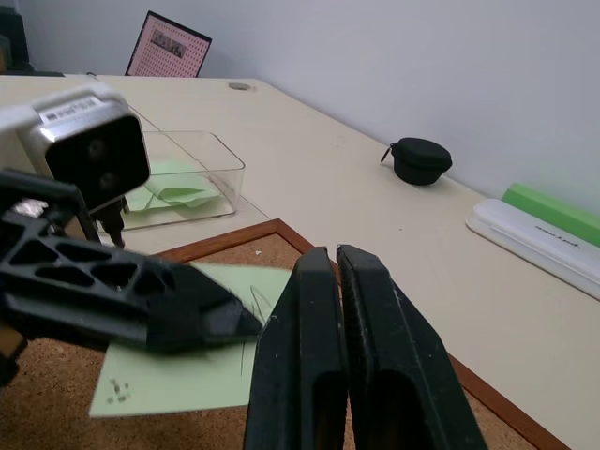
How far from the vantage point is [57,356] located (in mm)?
201

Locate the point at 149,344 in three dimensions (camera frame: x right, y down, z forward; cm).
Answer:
(-3.8, 3.1, 9.5)

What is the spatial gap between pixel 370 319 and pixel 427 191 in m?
0.50

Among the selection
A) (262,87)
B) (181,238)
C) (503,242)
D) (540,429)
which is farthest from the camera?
(262,87)

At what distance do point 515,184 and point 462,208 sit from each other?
0.08m

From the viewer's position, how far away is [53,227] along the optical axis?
0.10 m

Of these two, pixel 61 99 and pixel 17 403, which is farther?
pixel 17 403

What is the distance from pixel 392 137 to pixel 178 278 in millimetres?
579

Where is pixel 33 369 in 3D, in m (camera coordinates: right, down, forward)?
(-0.139, 0.077, 0.193)

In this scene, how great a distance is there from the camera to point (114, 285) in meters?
0.10

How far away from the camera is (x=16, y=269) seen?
3.40 inches

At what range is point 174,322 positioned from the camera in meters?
0.10

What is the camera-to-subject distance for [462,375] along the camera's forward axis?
25.7 cm

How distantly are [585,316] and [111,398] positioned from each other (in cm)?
42.2

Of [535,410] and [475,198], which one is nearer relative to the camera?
[535,410]

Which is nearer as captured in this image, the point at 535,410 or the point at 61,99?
the point at 61,99

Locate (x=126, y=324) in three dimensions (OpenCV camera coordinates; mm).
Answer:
(-44, 26, 95)

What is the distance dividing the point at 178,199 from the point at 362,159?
12.58 inches

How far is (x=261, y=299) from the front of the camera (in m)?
0.11

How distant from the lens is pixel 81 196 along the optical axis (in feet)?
0.35

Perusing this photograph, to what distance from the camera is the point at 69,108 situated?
12.7 centimetres

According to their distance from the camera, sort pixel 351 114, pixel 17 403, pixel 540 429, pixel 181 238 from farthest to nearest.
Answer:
pixel 351 114, pixel 181 238, pixel 540 429, pixel 17 403

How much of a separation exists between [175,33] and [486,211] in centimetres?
78.3
